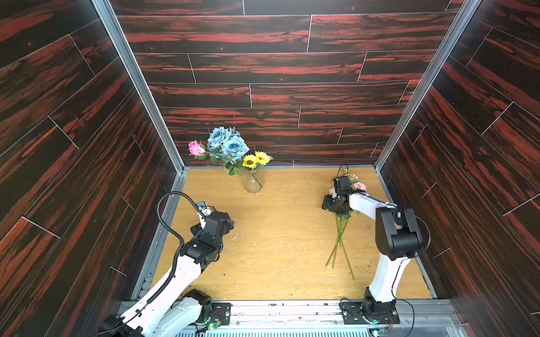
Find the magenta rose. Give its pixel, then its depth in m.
(195, 148), 0.744 m
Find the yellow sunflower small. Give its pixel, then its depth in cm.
(262, 157), 96.0 cm
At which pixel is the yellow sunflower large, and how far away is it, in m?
(249, 161), 0.974 m
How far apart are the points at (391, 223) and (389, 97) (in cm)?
66.5
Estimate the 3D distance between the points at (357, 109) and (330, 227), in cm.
56.4
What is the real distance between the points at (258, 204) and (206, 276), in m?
0.41
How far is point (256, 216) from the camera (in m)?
1.01
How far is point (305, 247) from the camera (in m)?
0.91
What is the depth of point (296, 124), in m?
1.02
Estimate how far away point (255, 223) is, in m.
1.00
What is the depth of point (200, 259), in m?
0.54
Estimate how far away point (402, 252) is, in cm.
53.1
